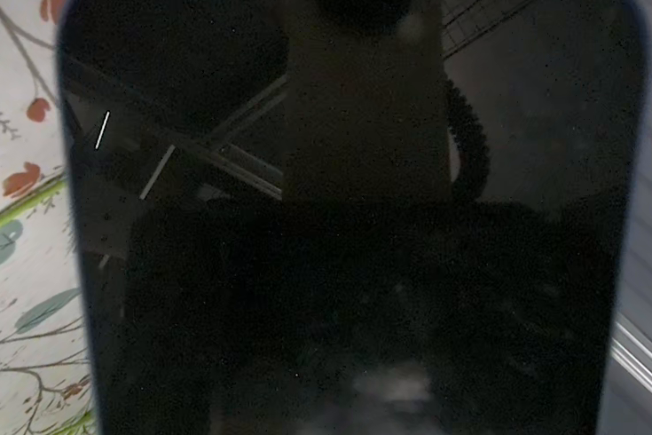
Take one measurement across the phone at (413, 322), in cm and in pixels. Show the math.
Physical size ≈ 6.8 cm
Endpoints: (88, 322), (610, 322)
Size in pixels = 610 − 88 = 522 px
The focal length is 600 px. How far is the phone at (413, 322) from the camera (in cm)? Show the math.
Distance from the camera = focal length × physical size ÷ size in pixels = 600 × 6.8 ÷ 522 = 7.8 cm
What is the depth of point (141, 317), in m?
0.078
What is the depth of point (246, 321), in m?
0.078
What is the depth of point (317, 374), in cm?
8.0
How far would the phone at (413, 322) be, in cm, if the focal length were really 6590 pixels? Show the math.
Distance from the camera = focal length × physical size ÷ size in pixels = 6590 × 6.8 ÷ 522 = 85.8 cm
